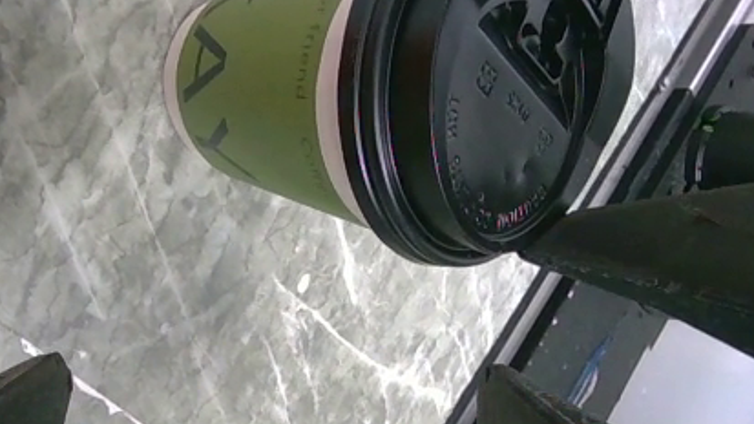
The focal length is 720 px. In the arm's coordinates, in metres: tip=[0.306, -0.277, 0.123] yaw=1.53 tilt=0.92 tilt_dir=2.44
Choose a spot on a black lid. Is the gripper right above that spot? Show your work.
Black lid: at (492, 11)
Where the gripper would land: (69, 288)
Error right in the picture ~ 0.048 m
Error up in the picture ~ 0.076 m
Picture right, in the arm's axes = (cos(yaw), sin(yaw)) = (cos(1.53), sin(1.53)) = (0.041, 0.999)
Picture up, in the arm's axes = (-sin(yaw), cos(yaw)) = (-0.999, 0.041)
Move = error right * picture right + error up * picture up = 0.048 * (0.041, 0.999) + 0.076 * (-0.999, 0.041) = (-0.074, 0.051) m
Target = tip + move = (0.306, -0.277) + (-0.074, 0.051) = (0.232, -0.226) m
Length of the move = sqrt((-0.074)**2 + 0.051**2) = 0.090 m
Lined up (within 0.02 m)? 0.090 >= 0.02, so no
